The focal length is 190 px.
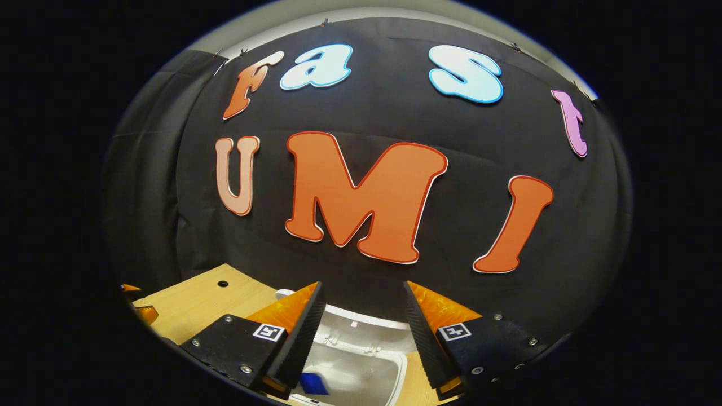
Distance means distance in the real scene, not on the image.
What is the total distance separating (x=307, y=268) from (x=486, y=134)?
571 millimetres

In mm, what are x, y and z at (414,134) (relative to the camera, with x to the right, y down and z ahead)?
(97, -154, 300)

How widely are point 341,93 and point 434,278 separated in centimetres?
52.4

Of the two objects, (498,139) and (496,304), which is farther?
(496,304)

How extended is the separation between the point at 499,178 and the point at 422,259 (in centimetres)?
25.6

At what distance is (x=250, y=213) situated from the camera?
46.6 cm

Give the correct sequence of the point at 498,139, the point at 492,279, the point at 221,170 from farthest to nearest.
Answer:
the point at 221,170
the point at 492,279
the point at 498,139

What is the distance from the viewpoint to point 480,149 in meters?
0.274

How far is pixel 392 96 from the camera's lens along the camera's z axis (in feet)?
0.967

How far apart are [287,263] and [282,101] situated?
1.692 feet

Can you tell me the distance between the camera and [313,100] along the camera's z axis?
13.18 inches

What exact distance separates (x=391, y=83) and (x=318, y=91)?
0.553 ft

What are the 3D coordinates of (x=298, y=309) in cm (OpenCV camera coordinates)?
(-4.2, 7.6, 9.6)

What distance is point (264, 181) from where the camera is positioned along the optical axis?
16.29 inches

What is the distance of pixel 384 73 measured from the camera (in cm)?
28.9

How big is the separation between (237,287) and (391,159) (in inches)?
30.98

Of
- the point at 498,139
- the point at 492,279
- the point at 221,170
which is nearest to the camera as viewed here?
the point at 498,139

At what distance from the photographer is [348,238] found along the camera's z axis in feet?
1.266

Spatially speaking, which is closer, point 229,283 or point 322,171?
point 322,171

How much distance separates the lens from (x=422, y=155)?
30.1 centimetres

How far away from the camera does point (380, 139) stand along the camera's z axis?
1.038 ft

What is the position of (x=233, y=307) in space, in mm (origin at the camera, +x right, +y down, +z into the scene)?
(-481, 421, 440)
